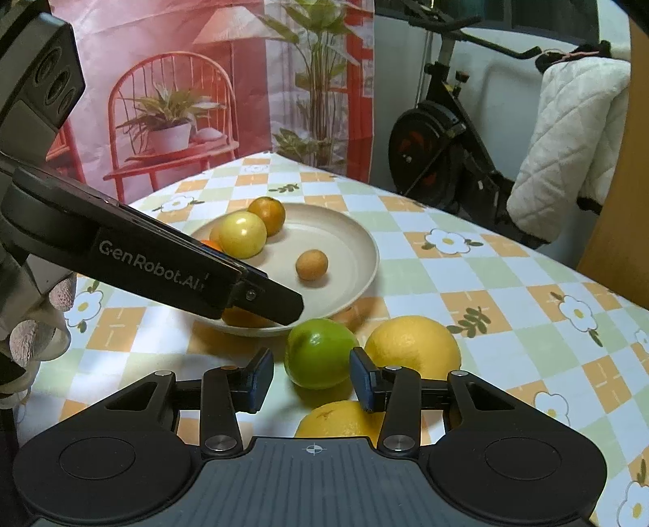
How far back from the lens is the spot at pixel x=474, y=253?
=> About 31.5 centimetres.
Could you estimate how far the spot at pixel x=395, y=60 is from the camera?
=> About 113.2 centimetres.
The spot at pixel x=474, y=253 to the spot at pixel x=364, y=265, how far?
=> About 14.9 centimetres.
what is distance of the spot at pixel x=470, y=250 to the camera
=> About 32.0 centimetres.
Estimate depth: the spot at pixel x=392, y=38.
=> About 105.2 centimetres.
How far away does the spot at pixel x=364, y=265 sit from the point where this was shot?
=> About 27.3 centimetres.
Quick one: depth of the spot at pixel x=500, y=95?
=> About 90.2 centimetres.
How far away does the spot at pixel x=149, y=363 sit from the point where this was shot?
=> About 21.2 centimetres.
